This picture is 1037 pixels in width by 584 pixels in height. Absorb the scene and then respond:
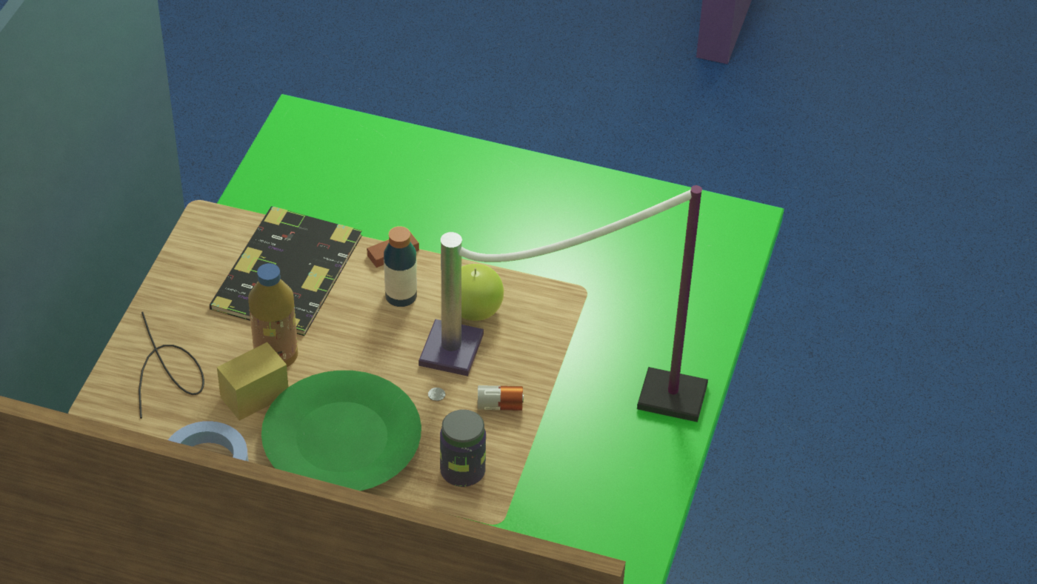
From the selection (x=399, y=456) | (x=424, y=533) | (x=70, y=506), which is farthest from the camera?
(x=399, y=456)

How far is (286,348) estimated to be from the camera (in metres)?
2.87

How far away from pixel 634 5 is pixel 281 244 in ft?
6.76

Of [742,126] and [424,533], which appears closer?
[424,533]

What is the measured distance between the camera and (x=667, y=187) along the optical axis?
10.385 feet

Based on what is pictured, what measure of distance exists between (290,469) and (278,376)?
0.453 feet

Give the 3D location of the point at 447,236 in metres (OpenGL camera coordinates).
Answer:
(-0.094, 0.074, -2.774)

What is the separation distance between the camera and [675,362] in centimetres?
281.5

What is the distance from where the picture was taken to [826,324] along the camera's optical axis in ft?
13.89

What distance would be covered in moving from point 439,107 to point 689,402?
193.5cm

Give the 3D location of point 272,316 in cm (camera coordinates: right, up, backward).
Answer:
(-33.0, -3.3, -282.0)

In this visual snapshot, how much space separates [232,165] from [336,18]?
537 millimetres

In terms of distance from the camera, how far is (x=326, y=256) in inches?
119.46

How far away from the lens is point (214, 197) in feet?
14.59

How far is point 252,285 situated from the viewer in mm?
2992

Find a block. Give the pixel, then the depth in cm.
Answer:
(252, 380), 280.0 cm

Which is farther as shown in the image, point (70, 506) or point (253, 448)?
point (253, 448)

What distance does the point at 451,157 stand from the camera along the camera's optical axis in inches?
126.02
